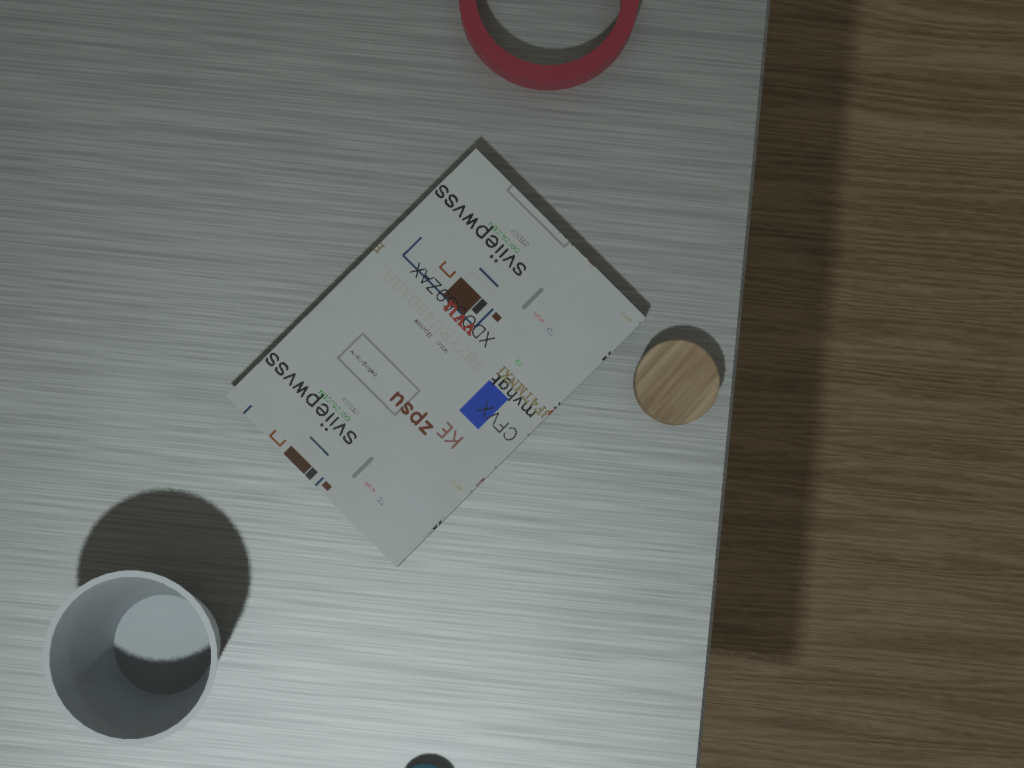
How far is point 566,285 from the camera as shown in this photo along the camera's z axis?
1.160 m

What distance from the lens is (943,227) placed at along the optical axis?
1.840 m

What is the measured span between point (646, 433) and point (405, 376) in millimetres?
129

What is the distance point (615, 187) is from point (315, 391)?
190 mm

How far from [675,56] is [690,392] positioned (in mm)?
179

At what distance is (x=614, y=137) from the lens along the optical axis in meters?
1.183

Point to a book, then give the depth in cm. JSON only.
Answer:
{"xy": [436, 357], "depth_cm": 115.8}

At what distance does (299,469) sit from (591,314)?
0.557 feet

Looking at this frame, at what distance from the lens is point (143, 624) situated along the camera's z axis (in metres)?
1.164

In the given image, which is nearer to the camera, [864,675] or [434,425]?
[434,425]

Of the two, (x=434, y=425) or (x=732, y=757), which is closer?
(x=434, y=425)

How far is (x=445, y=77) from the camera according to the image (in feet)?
3.886

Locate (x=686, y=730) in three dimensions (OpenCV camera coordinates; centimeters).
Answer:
(9.0, 17.9, 116.6)

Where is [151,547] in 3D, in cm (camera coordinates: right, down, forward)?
(-18.7, 8.5, 117.1)

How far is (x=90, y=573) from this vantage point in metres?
1.170

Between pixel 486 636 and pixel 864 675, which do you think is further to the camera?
pixel 864 675

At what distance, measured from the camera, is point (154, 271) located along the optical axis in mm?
1179

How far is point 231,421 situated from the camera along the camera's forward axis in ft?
3.853
